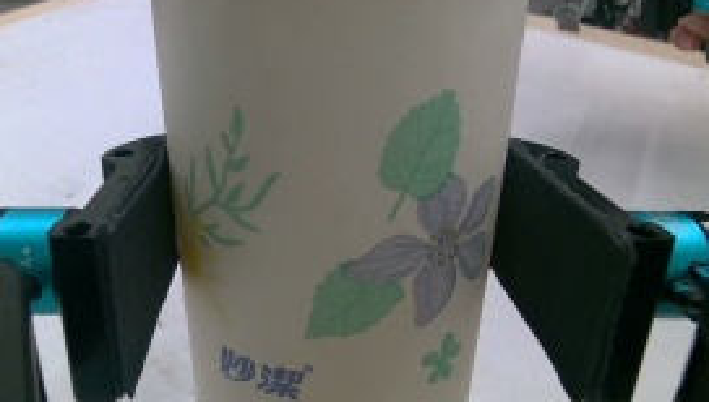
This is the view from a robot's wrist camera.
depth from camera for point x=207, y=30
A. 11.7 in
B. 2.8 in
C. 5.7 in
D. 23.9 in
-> B. 2.8 in
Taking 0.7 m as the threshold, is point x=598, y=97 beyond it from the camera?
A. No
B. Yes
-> A. No
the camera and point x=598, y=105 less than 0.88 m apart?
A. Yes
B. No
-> A. Yes
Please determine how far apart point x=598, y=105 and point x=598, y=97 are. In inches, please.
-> 0.6 in.
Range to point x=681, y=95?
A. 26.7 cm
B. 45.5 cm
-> B. 45.5 cm
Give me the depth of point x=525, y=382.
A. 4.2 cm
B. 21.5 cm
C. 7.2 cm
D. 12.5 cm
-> B. 21.5 cm
